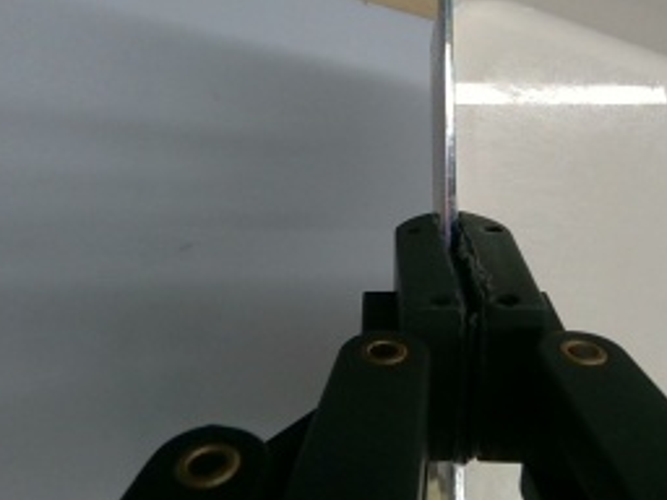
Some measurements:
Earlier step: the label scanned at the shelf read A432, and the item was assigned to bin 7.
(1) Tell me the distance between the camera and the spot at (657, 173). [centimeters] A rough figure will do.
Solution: 17cm
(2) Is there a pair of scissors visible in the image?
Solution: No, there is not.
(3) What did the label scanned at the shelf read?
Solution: The label scanned at the shelf read A432.
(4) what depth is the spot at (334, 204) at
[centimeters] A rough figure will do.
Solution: 25cm
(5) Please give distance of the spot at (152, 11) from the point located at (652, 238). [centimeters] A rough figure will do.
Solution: 21cm
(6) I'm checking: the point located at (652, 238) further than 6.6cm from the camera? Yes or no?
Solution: Yes
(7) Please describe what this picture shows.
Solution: The picture shows a black gripper with brass-coloured rings at its joints, its jaws closed around a thin, upright, shiny edge between a greyish surface and a pale surface.
